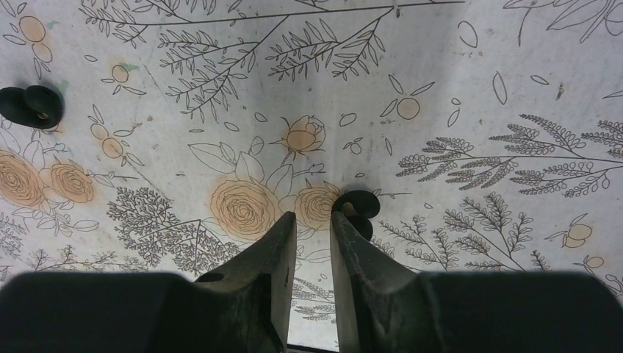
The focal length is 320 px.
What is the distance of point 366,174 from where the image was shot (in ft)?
0.490

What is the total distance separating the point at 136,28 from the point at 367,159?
0.116m

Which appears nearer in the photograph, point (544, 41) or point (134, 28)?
point (544, 41)

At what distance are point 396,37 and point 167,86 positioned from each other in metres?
0.103

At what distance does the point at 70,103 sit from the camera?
0.159 meters

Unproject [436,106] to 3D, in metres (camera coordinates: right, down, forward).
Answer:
(0.050, -0.030, 0.130)

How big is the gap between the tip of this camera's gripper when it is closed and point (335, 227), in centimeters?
2.8

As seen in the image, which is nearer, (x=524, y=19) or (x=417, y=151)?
(x=524, y=19)

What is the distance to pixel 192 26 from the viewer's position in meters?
0.132

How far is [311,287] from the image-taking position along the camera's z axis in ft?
0.623

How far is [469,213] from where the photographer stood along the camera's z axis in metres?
0.150

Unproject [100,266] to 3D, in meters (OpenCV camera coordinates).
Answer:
(-0.147, 0.059, 0.215)

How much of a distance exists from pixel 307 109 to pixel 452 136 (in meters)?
0.063

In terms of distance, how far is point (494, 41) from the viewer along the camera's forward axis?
0.116 m

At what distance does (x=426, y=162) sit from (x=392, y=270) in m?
0.075

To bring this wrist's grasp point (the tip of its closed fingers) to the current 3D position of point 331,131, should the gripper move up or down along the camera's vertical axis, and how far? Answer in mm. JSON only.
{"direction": "up", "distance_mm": 40}

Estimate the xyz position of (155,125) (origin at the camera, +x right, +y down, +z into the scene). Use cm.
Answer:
(-7.9, -2.7, 15.7)

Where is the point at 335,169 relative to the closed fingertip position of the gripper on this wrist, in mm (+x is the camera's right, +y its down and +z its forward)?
(11, -23, 2)

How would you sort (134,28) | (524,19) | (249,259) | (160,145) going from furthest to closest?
1. (160,145)
2. (134,28)
3. (524,19)
4. (249,259)

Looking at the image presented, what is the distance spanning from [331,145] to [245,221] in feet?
0.220

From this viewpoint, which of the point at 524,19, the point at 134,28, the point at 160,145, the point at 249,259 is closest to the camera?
the point at 249,259

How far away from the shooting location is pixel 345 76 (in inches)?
5.14

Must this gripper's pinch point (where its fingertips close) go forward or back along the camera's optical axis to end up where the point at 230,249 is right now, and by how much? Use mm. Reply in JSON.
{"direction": "forward", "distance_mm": 38}

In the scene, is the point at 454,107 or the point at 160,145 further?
the point at 160,145

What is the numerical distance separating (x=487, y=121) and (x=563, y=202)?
53 mm

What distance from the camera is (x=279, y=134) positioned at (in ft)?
0.485

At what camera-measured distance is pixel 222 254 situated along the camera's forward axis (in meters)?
0.190
